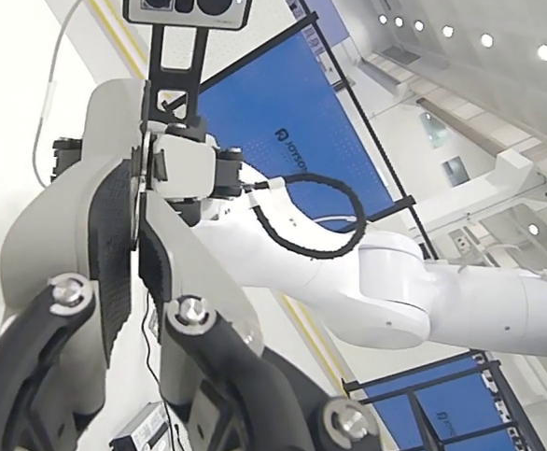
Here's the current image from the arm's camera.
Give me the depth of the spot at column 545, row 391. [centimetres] 591.8 centimetres.
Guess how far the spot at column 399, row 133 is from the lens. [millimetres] 7176 millimetres.
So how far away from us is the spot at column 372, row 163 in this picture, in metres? 3.468 metres.
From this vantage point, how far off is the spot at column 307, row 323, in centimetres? 428.5 centimetres.
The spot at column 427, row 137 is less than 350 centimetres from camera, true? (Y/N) N.
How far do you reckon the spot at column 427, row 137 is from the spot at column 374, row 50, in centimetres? 181.1 centimetres.
